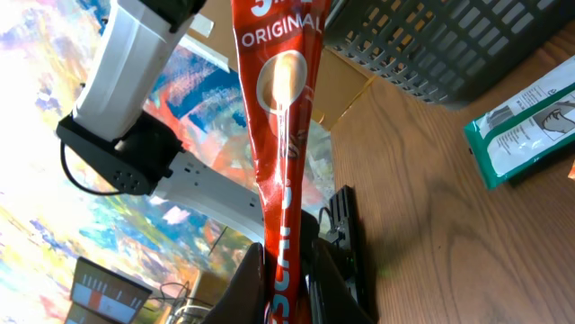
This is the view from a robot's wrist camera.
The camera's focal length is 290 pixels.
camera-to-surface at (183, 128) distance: 1073 mm
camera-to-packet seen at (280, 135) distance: 73 mm
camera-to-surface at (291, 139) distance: 71 mm
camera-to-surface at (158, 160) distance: 375 mm
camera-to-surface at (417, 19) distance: 389 mm
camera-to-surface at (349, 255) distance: 515 mm
